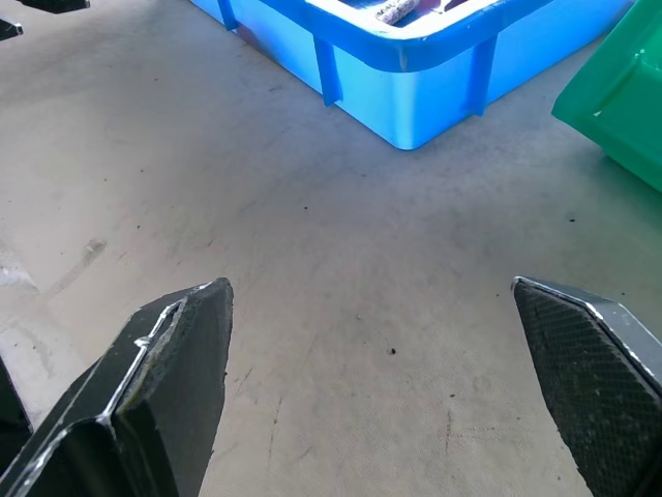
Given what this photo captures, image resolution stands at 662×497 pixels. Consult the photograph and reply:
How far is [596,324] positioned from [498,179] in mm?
116

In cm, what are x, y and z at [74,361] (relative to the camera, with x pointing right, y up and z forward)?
(-9.5, -4.2, 15.3)

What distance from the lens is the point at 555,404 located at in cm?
8.2

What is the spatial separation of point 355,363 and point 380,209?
0.225 ft

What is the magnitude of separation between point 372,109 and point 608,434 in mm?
165

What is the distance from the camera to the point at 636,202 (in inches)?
6.16

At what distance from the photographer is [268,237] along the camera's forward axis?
0.176 meters

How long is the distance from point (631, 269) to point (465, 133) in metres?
0.092

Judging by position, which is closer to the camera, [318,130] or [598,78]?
[598,78]

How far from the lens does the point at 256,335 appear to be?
15.0 cm

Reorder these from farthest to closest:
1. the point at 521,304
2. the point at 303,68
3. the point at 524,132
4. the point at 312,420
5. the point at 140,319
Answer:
the point at 303,68 → the point at 524,132 → the point at 312,420 → the point at 521,304 → the point at 140,319

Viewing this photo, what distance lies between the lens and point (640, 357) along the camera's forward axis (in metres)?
0.062

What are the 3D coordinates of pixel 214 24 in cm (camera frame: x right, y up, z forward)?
(-8.4, 16.9, 30.4)

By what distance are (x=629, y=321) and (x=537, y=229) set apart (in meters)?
0.095

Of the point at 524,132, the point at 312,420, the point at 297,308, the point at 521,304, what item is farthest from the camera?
the point at 524,132

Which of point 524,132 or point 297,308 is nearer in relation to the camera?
point 297,308

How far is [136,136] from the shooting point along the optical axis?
235mm

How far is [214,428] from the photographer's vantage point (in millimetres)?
81

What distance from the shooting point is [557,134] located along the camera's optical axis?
184 mm

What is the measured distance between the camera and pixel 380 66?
159 mm

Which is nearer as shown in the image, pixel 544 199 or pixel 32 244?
pixel 544 199

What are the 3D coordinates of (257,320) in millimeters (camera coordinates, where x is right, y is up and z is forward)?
(-26, -26, 153)

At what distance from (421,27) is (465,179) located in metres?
0.064
